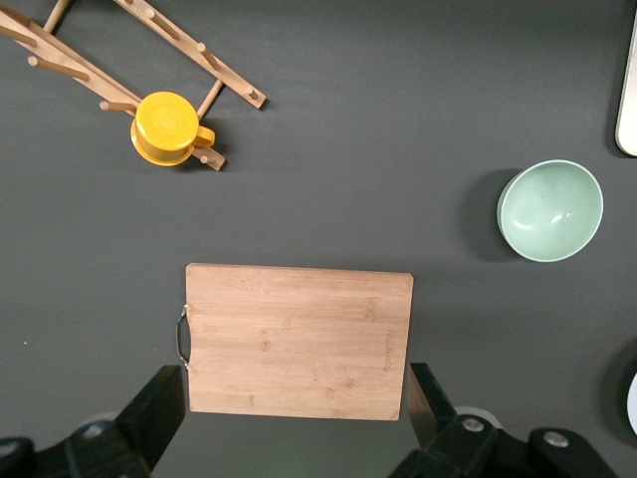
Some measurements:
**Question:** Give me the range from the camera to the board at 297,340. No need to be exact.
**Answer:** 58 cm

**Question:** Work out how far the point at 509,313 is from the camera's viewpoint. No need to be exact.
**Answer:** 59 cm

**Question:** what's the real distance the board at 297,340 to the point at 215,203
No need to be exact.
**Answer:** 24 cm

